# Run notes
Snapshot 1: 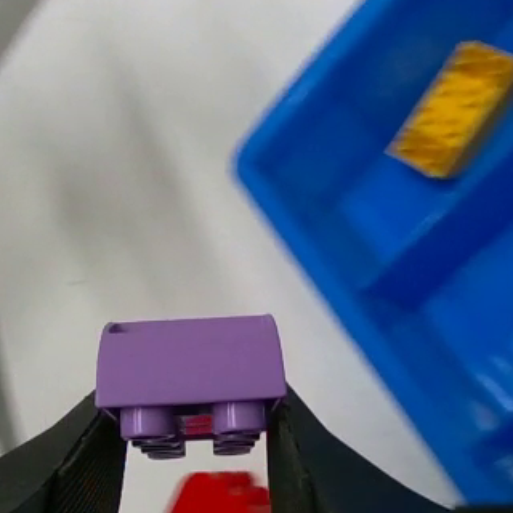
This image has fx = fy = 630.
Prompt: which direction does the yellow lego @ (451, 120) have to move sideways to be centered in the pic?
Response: Left

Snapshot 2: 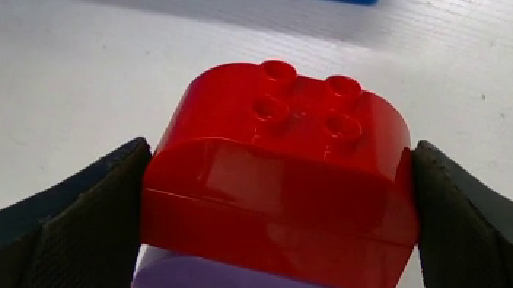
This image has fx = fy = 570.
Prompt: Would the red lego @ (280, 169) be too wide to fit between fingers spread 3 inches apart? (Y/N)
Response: N

